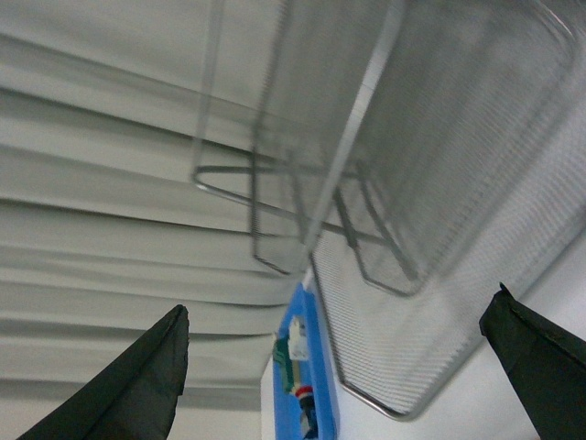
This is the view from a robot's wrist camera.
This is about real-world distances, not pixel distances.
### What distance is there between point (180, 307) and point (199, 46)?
0.48m

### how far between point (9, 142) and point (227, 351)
0.65m

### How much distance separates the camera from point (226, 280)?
0.78m

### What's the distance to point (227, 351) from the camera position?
0.93m

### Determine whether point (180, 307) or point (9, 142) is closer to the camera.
Point (180, 307)

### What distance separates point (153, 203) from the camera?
0.62m

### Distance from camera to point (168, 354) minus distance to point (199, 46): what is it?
-0.40m

